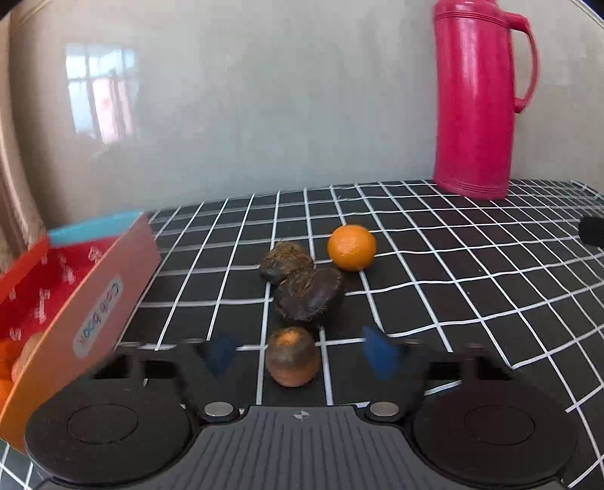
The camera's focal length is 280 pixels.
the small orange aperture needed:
0.041 m.
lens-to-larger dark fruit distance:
0.175 m.
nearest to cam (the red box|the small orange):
The red box.
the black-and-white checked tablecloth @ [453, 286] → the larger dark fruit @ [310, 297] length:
0.125 m.
